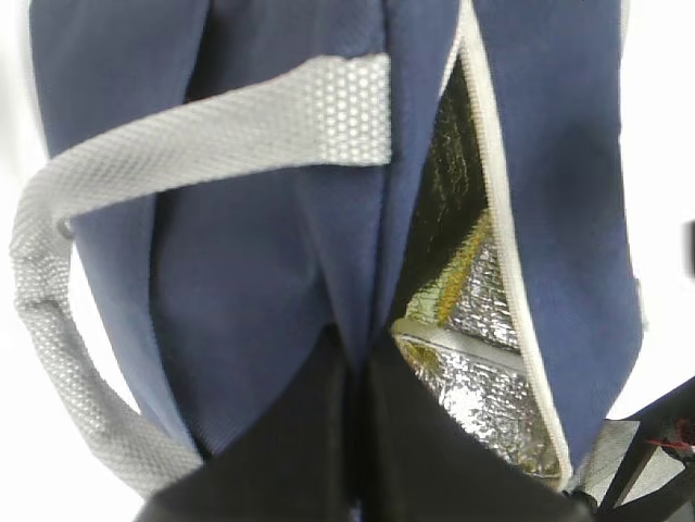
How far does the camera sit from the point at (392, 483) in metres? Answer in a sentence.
The distance between the lens and the point at (392, 483) is 0.063 m.

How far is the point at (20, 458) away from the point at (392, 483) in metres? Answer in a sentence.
The point at (20, 458) and the point at (392, 483) sit about 0.306 m from each other.

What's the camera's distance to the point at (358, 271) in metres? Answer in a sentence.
The distance from the camera to the point at (358, 271) is 0.106 m.

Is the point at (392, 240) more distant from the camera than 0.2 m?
No

